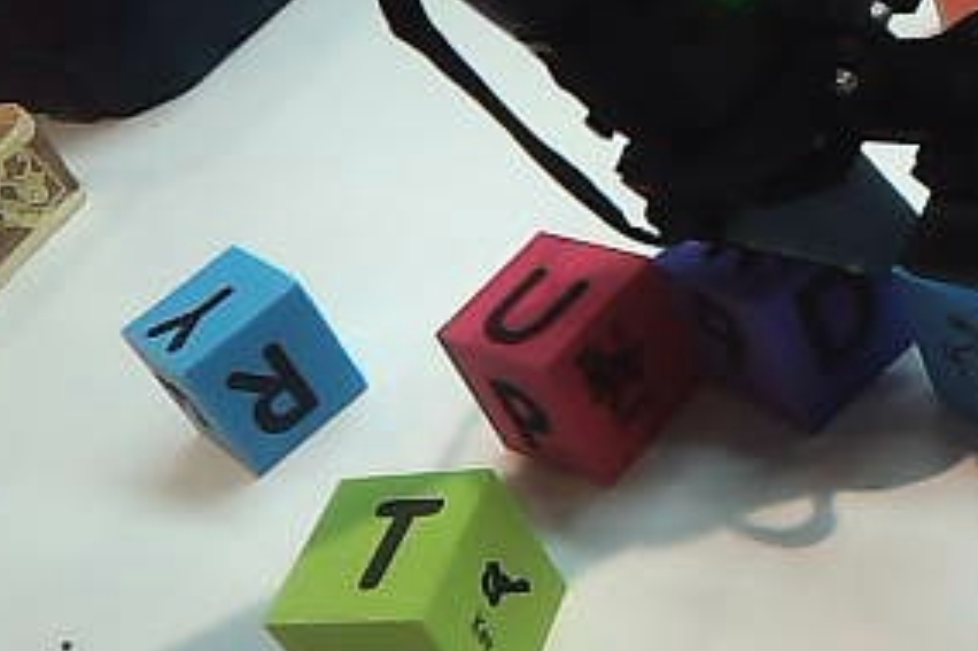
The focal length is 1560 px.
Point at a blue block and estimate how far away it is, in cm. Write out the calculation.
Pixel: (239, 342)
Edge pixels: (190, 284), (309, 432)
Size in the image = √((309 - 190)² + (432 - 284)²) = 190 px
Actual size ≈ 6.5 cm
Distance from the camera = focal length · actual size / size in the image = 1560 · 6.5 / 190 = 53.4 cm
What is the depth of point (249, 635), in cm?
48.2
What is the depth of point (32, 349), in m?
0.671
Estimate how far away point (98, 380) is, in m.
0.630
